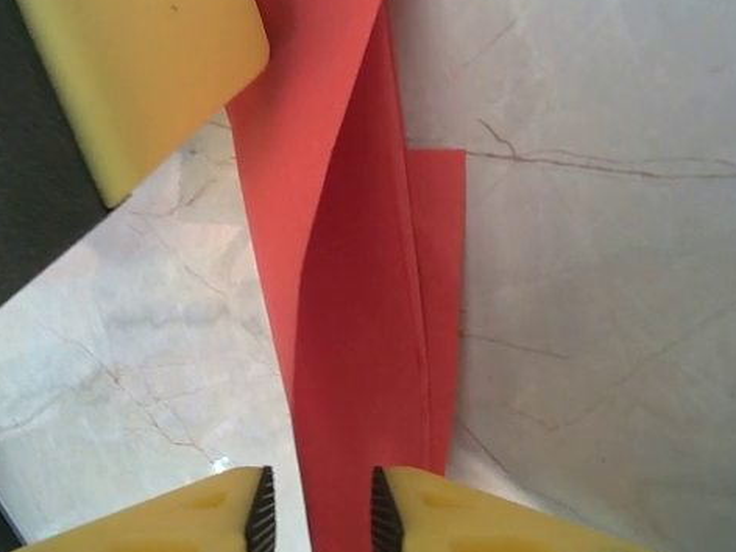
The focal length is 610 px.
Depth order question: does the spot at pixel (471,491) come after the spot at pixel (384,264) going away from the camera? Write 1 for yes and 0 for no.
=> 0
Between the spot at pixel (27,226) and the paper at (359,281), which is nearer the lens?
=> The spot at pixel (27,226).
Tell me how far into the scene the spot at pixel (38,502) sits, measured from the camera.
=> 27 cm.
